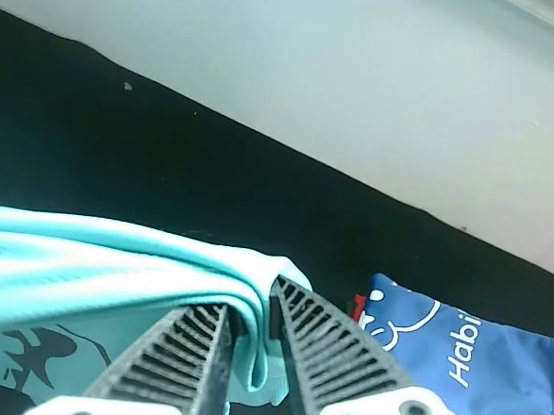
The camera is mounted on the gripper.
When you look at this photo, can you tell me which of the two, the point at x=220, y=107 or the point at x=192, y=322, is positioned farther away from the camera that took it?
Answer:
the point at x=220, y=107
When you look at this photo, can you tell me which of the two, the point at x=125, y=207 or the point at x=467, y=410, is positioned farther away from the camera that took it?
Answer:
the point at x=125, y=207
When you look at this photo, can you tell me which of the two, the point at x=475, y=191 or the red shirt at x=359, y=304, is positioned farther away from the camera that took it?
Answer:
the point at x=475, y=191
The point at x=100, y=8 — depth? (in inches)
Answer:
about 18.4 inches
